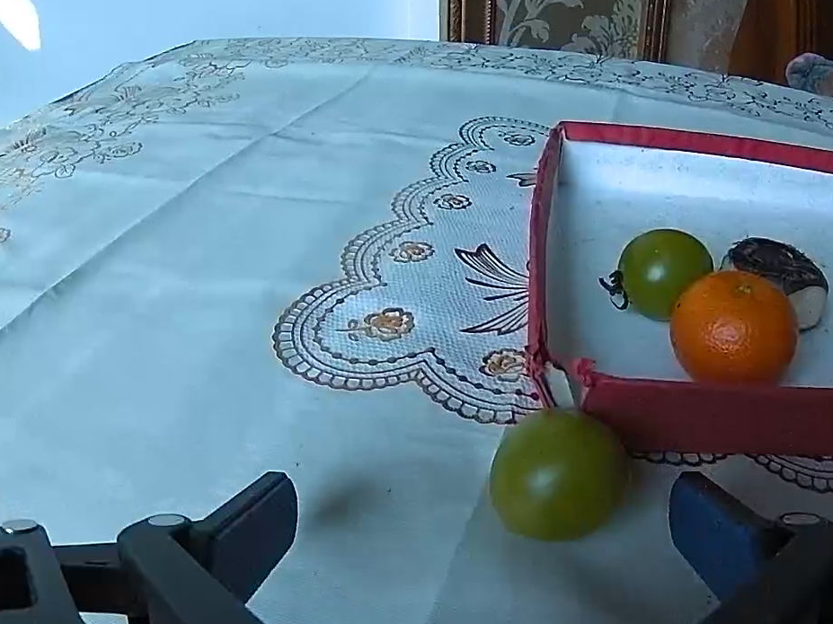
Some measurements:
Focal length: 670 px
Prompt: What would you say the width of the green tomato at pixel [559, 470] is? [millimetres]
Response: 32

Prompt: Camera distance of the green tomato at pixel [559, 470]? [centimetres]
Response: 15.3

